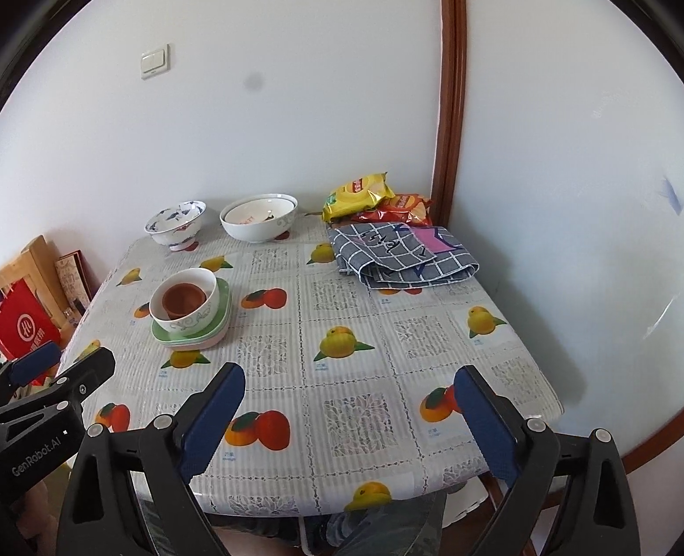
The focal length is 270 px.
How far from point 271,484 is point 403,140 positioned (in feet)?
2.728

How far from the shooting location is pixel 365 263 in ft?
1.477

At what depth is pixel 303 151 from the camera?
0.685 meters

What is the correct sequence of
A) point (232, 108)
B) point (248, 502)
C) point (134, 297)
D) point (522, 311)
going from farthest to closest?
point (232, 108), point (522, 311), point (134, 297), point (248, 502)

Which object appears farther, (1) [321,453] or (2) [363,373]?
(2) [363,373]

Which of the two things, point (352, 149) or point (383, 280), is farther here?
point (352, 149)

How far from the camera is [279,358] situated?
0.367 meters

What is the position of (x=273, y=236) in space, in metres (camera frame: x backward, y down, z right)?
(-0.609, -0.097, -0.159)

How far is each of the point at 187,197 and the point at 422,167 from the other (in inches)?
28.09

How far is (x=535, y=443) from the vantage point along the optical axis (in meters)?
0.054

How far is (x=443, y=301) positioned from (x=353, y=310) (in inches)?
6.46

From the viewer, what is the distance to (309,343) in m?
0.394

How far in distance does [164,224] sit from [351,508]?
77.7cm

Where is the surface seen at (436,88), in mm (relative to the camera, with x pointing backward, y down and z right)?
(-615, -558, 267)

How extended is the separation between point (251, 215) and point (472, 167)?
2.029ft

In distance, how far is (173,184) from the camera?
65.1cm

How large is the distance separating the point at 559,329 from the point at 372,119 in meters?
0.691

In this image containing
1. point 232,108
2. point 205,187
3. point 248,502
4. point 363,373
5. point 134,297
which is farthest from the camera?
point 205,187

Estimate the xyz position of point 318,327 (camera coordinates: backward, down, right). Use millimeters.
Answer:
(-419, 77, -36)

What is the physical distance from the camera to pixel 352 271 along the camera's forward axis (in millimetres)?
512

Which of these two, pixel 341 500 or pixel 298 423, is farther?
pixel 298 423

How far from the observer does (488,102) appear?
50.2 cm

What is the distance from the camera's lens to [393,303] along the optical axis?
0.461 meters
